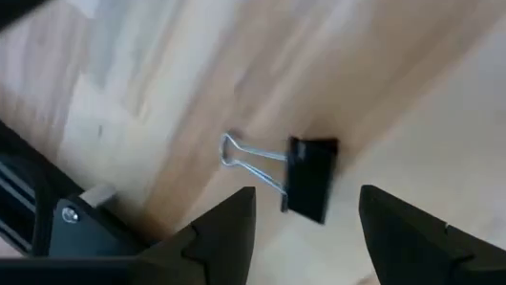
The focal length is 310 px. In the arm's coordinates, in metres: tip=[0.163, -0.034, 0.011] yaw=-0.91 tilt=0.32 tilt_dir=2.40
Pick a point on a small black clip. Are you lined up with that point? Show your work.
Small black clip: pixel (307, 179)
Going straight down, the gripper lands at: (322, 175)
Offset right in the picture ≈ -0.006 m
Offset up in the picture ≈ -0.003 m
Picture right, in the arm's axes = (cos(yaw), sin(yaw)) = (cos(-0.91), sin(-0.91)) = (0.614, -0.790)
Picture up, in the arm's axes = (-sin(yaw), cos(yaw)) = (0.790, 0.614)
Move = offset right × picture right + offset up × picture up = -0.006 × (0.614, -0.790) + (-0.003) × (0.790, 0.614) = (-0.006, 0.003) m
Target = tip + move = (0.163, -0.034) + (-0.006, 0.003) = (0.157, -0.031) m
Length of the move = √((-0.006)² + 0.003²) = 0.007 m
Lined up (within 0.02 m)? 0.007 < 0.02, so yes
